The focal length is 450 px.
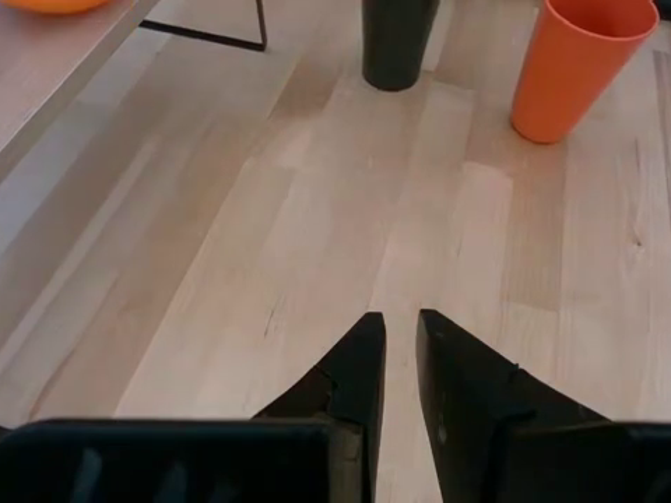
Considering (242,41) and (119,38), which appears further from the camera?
(242,41)

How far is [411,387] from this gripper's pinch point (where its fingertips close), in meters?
0.215

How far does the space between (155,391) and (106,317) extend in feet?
0.224

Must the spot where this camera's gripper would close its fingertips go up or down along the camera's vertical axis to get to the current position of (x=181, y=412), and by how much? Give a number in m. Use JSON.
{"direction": "down", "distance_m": 0.085}

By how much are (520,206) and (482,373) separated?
35.0cm

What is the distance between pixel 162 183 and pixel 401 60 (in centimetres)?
24.4

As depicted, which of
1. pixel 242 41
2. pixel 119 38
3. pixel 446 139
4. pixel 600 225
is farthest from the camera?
pixel 242 41

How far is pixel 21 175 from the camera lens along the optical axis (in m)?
0.391

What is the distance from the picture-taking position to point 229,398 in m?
0.302

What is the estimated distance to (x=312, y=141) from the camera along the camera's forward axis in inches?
16.47

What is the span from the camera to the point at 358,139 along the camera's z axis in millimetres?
421

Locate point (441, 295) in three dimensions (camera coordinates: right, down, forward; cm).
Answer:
(8.1, 3.4, 34.2)

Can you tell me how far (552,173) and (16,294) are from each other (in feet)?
1.471

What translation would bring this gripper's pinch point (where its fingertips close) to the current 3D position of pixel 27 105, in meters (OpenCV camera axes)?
(-0.168, -0.093, 0.122)

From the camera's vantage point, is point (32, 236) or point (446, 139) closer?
point (32, 236)

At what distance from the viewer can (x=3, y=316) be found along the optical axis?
0.328m

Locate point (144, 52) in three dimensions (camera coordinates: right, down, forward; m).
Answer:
(-0.196, -0.206, 0.476)

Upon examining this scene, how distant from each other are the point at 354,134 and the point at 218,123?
0.127m

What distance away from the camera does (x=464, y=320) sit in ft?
1.089

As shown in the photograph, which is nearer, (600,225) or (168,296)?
(168,296)

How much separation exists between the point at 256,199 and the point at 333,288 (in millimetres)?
105

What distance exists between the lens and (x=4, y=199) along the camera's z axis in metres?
0.378

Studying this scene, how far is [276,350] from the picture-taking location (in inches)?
12.57

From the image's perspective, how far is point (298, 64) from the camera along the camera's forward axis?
47.2cm

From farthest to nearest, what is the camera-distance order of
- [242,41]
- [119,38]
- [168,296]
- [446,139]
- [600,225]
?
[242,41], [446,139], [600,225], [168,296], [119,38]

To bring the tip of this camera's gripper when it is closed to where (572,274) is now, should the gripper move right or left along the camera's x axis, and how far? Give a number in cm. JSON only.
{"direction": "right", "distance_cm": 17.5}

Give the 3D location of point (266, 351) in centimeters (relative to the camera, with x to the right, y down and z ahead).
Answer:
(-4.8, 7.0, 31.9)
